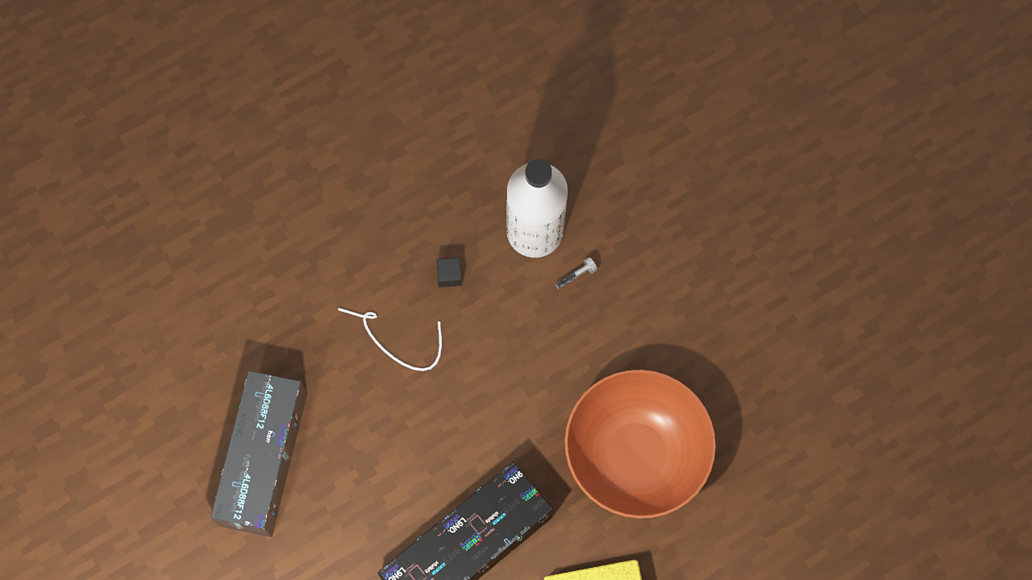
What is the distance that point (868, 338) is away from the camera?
7.046 ft

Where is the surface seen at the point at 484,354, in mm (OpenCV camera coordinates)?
(-38, 77, 2138)

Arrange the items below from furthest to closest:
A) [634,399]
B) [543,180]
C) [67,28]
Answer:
1. [67,28]
2. [634,399]
3. [543,180]

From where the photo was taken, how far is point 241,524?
6.589 feet

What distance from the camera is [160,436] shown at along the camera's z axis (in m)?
2.108

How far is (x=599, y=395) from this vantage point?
2086 mm

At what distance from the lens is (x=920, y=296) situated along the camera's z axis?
2162 millimetres

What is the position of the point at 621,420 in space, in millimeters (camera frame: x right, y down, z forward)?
(126, 156, 2112)

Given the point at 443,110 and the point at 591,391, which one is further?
the point at 443,110

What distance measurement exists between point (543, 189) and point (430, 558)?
43.7 centimetres

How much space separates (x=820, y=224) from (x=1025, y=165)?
0.890ft

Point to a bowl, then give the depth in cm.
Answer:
[640,444], 210.6 cm

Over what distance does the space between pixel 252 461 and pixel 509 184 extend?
43.3 cm

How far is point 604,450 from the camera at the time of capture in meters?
2.103

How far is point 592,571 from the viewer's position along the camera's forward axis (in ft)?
6.657

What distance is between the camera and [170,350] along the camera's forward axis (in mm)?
2136

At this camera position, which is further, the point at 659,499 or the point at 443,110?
the point at 443,110

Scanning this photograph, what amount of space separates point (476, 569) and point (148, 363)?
1.565 ft
